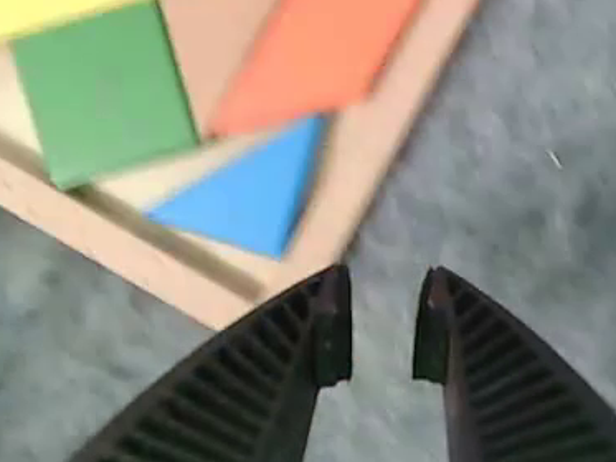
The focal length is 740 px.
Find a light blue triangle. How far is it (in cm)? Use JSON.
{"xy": [251, 197], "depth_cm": 17.2}
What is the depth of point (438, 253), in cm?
17.7
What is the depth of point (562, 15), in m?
0.173
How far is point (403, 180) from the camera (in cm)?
17.7
